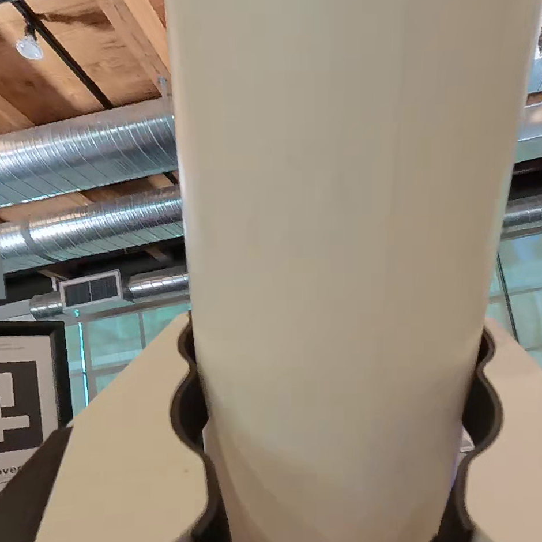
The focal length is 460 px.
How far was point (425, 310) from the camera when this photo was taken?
86 millimetres

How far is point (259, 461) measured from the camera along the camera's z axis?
0.323 ft

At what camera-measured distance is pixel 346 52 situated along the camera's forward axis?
76mm

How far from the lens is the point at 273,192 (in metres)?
0.084

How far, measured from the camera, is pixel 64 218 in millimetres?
4028

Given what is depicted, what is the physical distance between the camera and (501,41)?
78 millimetres

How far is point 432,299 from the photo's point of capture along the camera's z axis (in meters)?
0.086

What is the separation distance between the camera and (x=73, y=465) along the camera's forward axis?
0.263 feet

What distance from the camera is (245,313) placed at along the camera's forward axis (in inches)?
3.61
